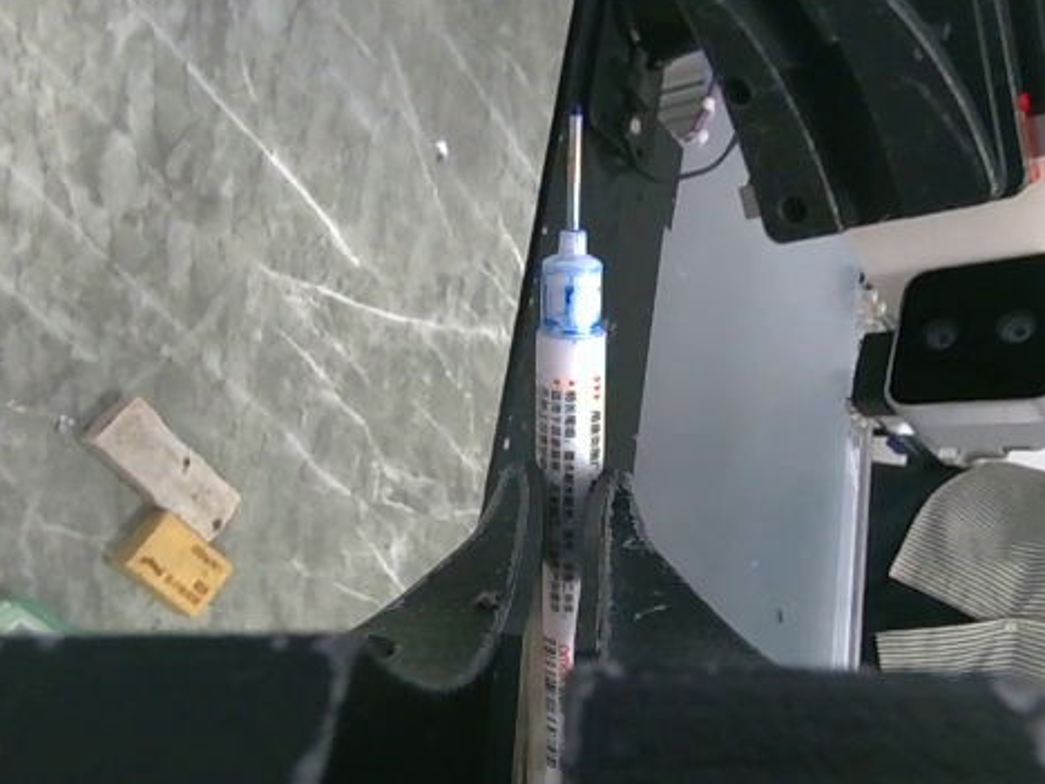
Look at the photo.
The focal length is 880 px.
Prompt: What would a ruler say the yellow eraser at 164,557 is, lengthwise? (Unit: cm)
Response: It comes to about 3.4 centimeters.

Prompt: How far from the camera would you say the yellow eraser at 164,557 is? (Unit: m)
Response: I'd say 0.289 meters.

